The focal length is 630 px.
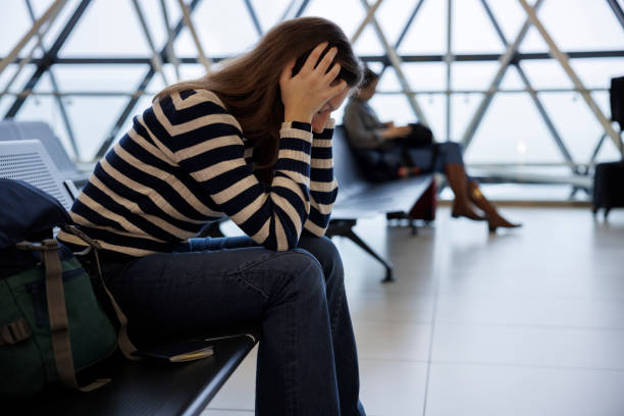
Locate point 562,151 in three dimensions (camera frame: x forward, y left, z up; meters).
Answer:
(6.35, -2.51, 0.57)

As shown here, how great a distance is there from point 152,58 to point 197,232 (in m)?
5.91

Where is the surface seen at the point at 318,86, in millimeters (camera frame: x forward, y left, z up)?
(1282, -13, 247)

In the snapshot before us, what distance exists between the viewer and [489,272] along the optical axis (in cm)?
312

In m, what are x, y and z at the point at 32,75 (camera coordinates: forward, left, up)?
(7.32, 3.24, 1.53)

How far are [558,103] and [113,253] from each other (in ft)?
17.5

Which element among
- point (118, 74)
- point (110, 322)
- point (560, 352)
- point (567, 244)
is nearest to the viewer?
point (110, 322)

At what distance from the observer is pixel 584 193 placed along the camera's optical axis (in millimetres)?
5750

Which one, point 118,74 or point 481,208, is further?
point 118,74

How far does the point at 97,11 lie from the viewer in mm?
7566

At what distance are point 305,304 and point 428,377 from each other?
855 mm

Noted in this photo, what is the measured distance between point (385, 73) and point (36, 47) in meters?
3.61

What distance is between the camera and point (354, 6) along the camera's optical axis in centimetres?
680

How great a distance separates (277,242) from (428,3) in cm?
606

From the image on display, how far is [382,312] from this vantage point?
98.5 inches

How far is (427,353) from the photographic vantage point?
79.7 inches

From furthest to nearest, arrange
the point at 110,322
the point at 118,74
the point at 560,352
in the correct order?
the point at 118,74, the point at 560,352, the point at 110,322

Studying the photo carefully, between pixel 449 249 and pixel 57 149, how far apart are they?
2.24 meters

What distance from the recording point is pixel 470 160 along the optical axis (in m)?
6.10

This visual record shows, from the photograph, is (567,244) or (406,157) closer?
(567,244)

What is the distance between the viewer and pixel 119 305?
3.84 ft

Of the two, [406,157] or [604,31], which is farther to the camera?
[604,31]

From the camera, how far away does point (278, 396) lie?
1099 mm
